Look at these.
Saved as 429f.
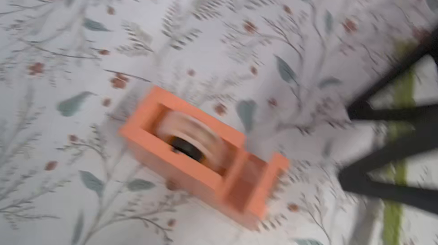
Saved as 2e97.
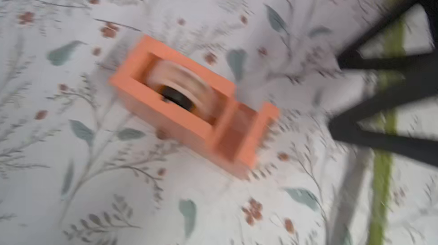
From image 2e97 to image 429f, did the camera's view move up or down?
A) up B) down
A
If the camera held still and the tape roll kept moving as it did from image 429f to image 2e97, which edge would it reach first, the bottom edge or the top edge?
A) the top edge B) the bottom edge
A
